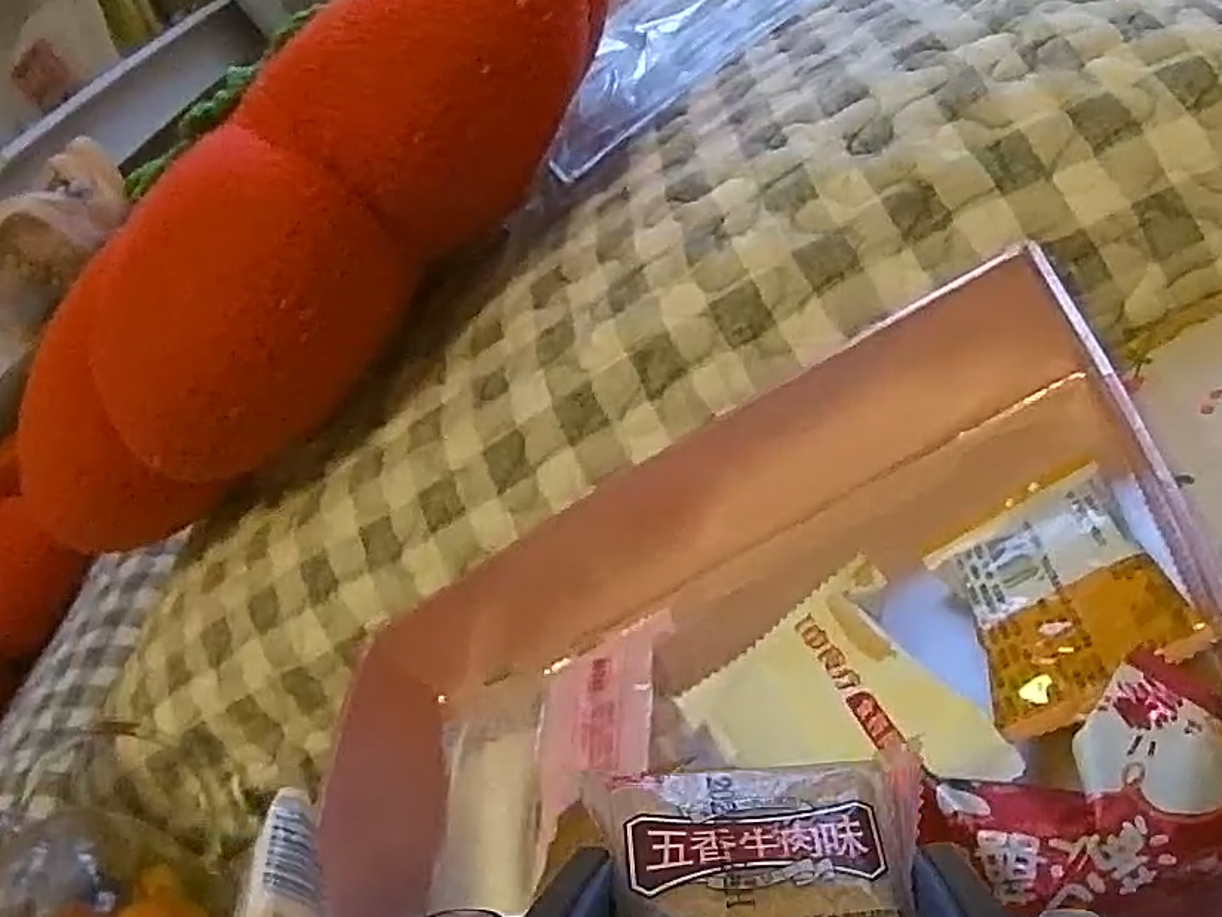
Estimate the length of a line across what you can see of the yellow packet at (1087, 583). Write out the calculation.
Physical span ≈ 4.2 cm
Opposite edges: (983, 646), (1144, 550)
Span in the image = √((1144 − 983)² + (646 − 550)²) = 187 px
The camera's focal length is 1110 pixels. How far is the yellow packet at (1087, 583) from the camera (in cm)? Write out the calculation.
Distance from the camera = focal length × physical span ÷ span in the image = 1110 × 4.2 ÷ 187 = 24.9 cm
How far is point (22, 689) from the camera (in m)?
0.62
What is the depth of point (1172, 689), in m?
0.20
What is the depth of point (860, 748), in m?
0.24
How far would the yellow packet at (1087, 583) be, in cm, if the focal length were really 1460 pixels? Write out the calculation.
Distance from the camera = focal length × physical span ÷ span in the image = 1460 × 4.2 ÷ 187 = 32.8 cm
